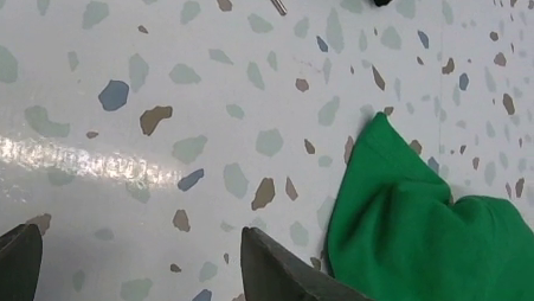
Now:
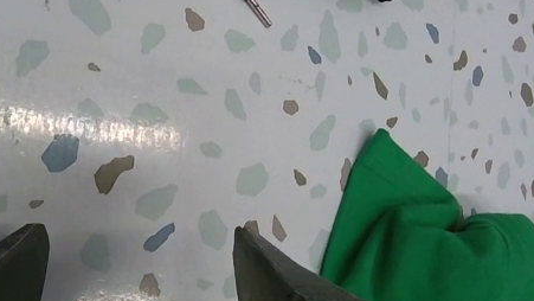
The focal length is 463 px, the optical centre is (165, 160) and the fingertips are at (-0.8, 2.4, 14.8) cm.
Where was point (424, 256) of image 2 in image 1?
[419, 221]
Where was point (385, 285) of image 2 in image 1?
[384, 246]
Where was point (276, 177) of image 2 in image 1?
[289, 143]
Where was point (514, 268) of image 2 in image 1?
[499, 236]
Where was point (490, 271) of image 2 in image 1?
[478, 237]
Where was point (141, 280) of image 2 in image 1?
[174, 214]
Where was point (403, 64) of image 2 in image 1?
[398, 62]
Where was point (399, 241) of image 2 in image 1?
[396, 209]
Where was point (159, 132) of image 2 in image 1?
[193, 90]
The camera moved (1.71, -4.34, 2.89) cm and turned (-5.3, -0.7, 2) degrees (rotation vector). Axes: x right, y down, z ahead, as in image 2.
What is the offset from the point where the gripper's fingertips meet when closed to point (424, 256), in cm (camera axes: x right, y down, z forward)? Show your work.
Match in image 1: (419, 221)
Lens distortion: small
Corrected for the turn = (419, 221) rotated by (5.3, 0.7, -2) degrees = (426, 169)
Shift in y = 169 - 256 = -87 px
Pixels from centre = 169 - 160 = 9 px
Depth = (focal length * move down - pixels from centre * move ahead) / shift = (463 * (-4.34) - 9 * 2.89) / (-87) = (-2009.42 - 26.01) / (-87) = -2035.43 / (-87) = 23.4 cm
Right of the camera ≈ 13.3 cm
Down from the camera ≈ 4.9 cm
Offset = (right, down, depth) - fingertips = (13.3, 4.9, 23.4) - (-0.8, 2.4, 14.8) = (14.1, 2.5, 8.6) cm
Between the fingers? no
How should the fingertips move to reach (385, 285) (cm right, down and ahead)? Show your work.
Match in image 1: (384, 246)
Lens distortion: small
Corrected for the turn = (384, 246) rotated by (5.3, 0.7, -2) degrees = (390, 195)
Shift in y = 195 - 285 = -90 px
Pixels from centre = 195 - 160 = 35 px
Depth = (focal length * move down - pixels from centre * move ahead) / shift = (463 * (-4.34) - 35 * 2.89) / (-90) = (-2009.42 - 101.15) / (-90) = -2110.57 / (-90) = 23.5 cm
Right of the camera = (x - centre x) * depth / focal length = (385 - 165) * 23.5 / 463 = 11.2 cm
Down from the camera = (y - centre y) * depth / focal length = (285 - 160) * 23.5 / 463 = 6.3 cm
Offset = (right, down, depth) - fingertips = (11.2, 6.3, 23.5) - (-0.8, 2.4, 14.8) = (12.0, 3.9, 8.7) cm
Between the fingers? no
